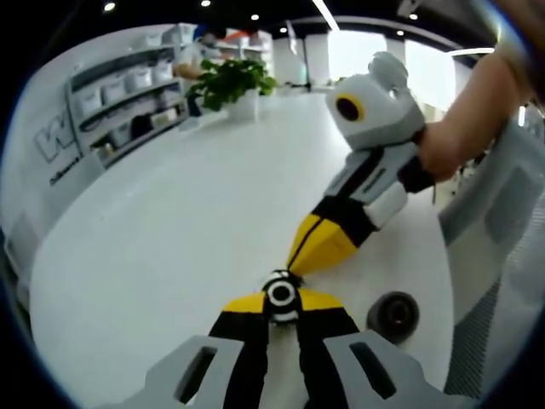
- The spot at pixel (129, 197) to the wheel seen at (281, 296), how far in centimeters?
- 40.3 centimetres.
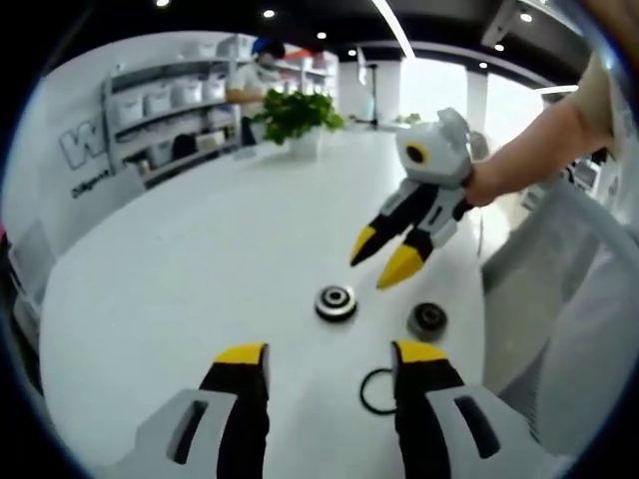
- The spot at pixel (352, 107) to the spot at pixel (397, 162), how far in centimeters?
- 463.8 centimetres.
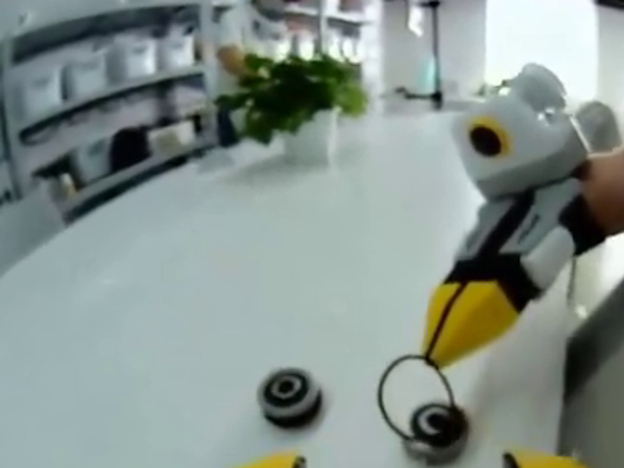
- The spot at pixel (353, 166) to the wheel seen at (436, 430), how far in centimeters?
- 68.0 centimetres.
